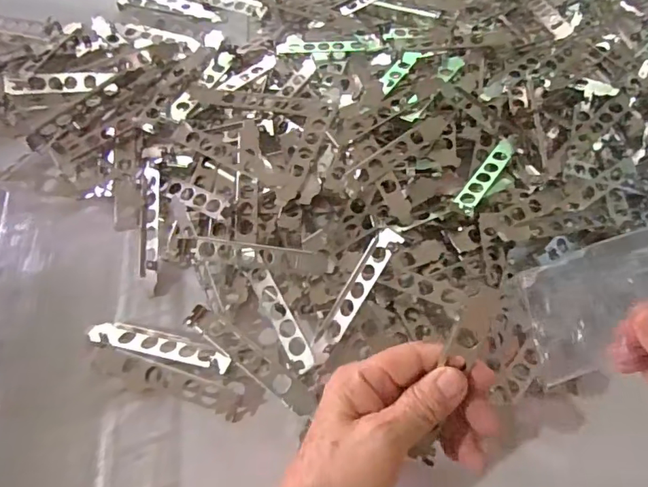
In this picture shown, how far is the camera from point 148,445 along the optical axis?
0.36 meters

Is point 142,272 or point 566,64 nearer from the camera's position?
point 142,272

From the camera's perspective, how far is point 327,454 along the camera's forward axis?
0.893 feet

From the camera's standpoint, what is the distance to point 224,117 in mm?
482

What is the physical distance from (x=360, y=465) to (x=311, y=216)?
8.90 inches

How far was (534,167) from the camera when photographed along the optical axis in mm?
436

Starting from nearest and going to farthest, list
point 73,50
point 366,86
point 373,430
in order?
point 373,430 → point 366,86 → point 73,50

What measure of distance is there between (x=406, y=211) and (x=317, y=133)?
10.9 cm

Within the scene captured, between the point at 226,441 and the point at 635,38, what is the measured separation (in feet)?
1.85

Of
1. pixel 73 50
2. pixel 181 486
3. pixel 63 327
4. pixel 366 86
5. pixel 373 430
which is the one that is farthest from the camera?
pixel 73 50

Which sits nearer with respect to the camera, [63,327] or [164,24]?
[63,327]

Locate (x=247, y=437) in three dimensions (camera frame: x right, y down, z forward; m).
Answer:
(-0.054, 0.139, 0.369)

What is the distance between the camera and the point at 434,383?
287mm

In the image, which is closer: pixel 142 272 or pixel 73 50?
pixel 142 272

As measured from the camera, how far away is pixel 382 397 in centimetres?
29.0

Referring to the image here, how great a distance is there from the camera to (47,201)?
0.42m

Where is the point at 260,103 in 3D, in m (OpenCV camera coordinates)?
(-0.059, -0.134, 0.469)

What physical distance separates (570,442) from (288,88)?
38.4 centimetres

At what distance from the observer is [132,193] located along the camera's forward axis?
0.45m

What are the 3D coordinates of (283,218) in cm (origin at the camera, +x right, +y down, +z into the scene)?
(-3.3, -2.2, 41.8)

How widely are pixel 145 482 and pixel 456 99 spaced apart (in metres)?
0.40

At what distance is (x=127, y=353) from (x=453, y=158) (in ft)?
1.02

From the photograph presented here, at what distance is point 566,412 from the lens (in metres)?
0.36
